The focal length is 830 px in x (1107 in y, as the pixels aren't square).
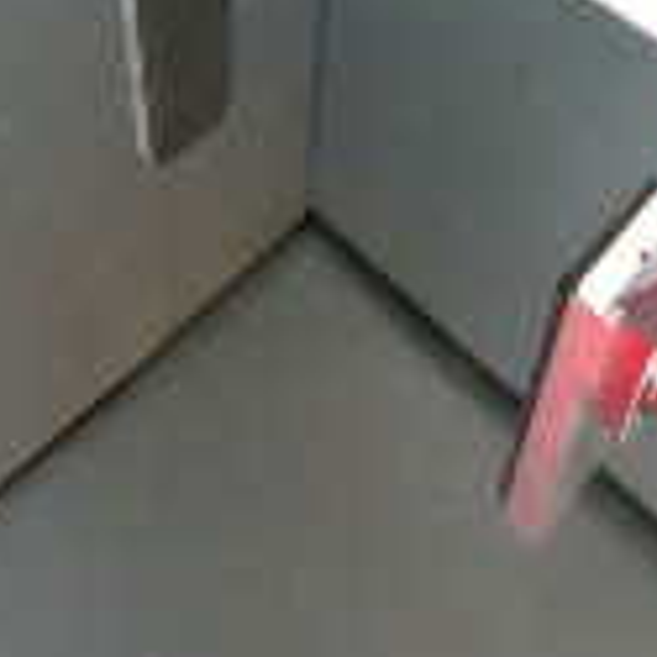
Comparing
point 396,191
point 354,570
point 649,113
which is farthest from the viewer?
point 396,191

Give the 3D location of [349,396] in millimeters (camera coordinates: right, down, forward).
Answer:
(9, 24, 372)

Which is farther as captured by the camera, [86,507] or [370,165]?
[370,165]

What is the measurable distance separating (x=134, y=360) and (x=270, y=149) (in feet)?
0.342

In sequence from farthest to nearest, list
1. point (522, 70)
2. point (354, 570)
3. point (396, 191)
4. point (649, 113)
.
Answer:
point (396, 191) > point (522, 70) > point (649, 113) > point (354, 570)

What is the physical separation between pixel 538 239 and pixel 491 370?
47 mm

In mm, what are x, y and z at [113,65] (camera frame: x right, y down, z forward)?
(-94, -85, 365)

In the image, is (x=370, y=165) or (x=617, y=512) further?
(x=370, y=165)

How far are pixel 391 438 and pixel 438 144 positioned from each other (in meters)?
0.107

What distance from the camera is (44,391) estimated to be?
1.124 ft

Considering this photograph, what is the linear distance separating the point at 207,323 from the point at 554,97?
17.2 centimetres

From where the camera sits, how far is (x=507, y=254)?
0.371 meters

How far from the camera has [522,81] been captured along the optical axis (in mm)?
376

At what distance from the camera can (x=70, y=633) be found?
30.6cm

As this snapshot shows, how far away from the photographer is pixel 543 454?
121mm

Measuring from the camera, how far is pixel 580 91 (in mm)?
363

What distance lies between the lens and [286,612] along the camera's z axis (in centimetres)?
31.4

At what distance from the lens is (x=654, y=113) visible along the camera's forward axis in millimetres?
348

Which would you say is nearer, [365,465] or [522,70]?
[365,465]

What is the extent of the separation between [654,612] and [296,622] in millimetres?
140

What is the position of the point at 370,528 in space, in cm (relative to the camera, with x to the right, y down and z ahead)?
(1.7, 6.2, 33.5)

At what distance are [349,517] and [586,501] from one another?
0.327 ft

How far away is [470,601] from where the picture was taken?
0.320 meters
